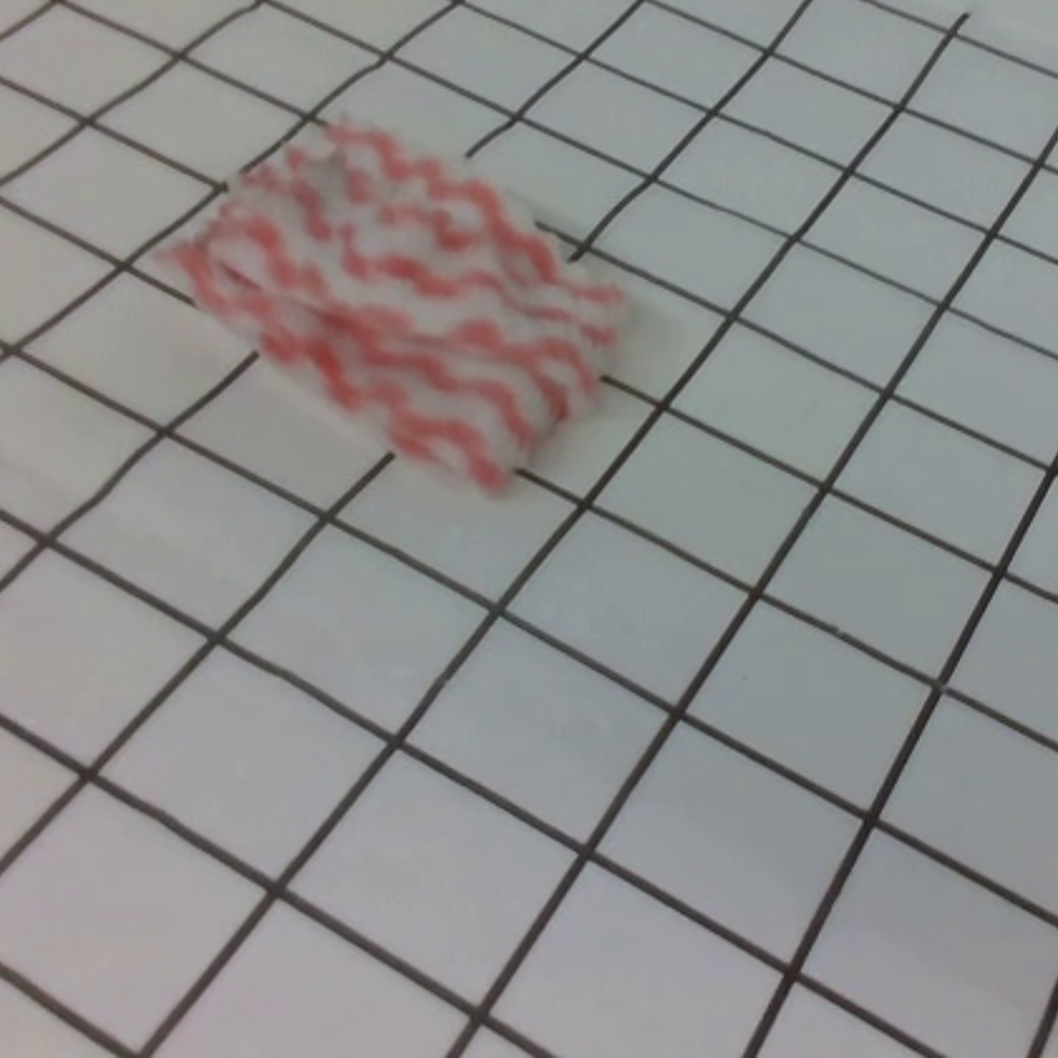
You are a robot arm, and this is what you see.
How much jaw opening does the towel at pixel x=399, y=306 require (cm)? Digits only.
11.0
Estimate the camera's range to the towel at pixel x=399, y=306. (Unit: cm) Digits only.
38.3
